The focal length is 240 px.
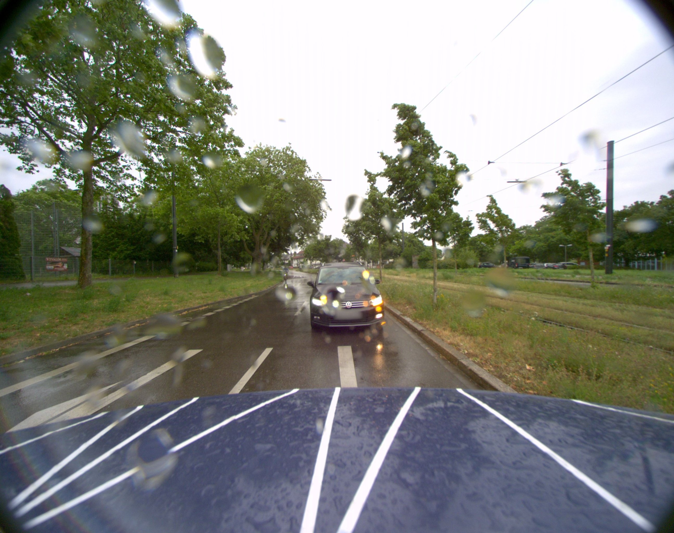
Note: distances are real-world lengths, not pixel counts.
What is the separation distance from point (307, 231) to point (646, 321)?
32044mm

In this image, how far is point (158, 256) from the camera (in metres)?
24.9

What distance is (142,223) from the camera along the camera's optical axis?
2237 cm

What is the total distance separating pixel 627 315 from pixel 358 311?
27.3ft

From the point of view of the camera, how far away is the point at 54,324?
19.8ft

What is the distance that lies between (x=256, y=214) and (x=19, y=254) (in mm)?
14324

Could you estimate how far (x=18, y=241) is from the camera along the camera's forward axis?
1388cm

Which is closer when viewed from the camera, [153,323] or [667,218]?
[153,323]

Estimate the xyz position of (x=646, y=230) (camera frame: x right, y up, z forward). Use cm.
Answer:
(3553, 438, 2726)

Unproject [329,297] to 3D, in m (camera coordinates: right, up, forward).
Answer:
(-0.20, -0.67, 5.49)

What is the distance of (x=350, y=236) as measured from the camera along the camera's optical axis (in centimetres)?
2058

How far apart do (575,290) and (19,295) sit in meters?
24.0

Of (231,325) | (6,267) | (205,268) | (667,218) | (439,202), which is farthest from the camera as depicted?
(205,268)

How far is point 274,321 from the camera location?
287 inches

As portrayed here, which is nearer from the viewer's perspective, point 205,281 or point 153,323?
point 153,323

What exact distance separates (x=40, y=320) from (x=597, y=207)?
21.2 m

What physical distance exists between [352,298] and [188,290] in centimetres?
1083

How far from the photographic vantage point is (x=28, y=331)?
548 centimetres

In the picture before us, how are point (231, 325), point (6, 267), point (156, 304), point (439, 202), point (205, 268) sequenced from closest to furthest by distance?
point (439, 202)
point (231, 325)
point (156, 304)
point (6, 267)
point (205, 268)

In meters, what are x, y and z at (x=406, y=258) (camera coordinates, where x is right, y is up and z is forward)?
(16.03, 2.64, 56.00)

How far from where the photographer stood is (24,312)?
6714mm

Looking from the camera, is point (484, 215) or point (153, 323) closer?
point (153, 323)

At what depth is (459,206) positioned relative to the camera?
267 inches
